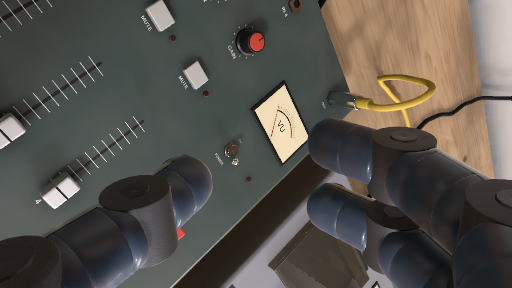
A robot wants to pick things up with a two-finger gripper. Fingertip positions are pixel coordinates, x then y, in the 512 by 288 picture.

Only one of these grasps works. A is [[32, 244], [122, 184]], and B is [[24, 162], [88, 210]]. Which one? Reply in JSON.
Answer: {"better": "B", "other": "misses"}

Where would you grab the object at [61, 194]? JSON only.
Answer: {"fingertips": [[38, 166], [77, 207]]}

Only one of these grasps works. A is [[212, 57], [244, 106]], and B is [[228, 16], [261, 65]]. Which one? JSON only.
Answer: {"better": "B", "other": "misses"}

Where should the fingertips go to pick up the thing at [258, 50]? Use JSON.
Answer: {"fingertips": [[246, 69], [247, 11]]}

